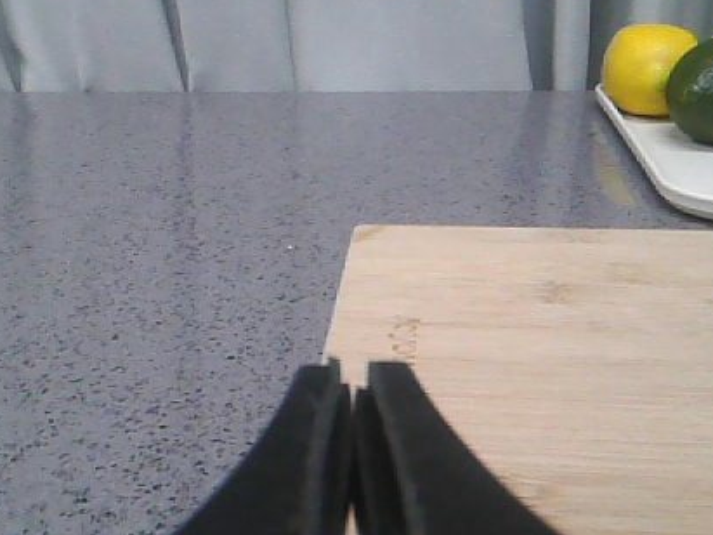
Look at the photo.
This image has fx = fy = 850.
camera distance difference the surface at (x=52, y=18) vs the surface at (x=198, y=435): 399 mm
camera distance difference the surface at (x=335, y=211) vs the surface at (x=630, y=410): 192 mm
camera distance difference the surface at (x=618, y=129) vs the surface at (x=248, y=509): 459 mm
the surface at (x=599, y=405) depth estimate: 251 mm
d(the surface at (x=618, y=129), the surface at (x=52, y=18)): 440 mm
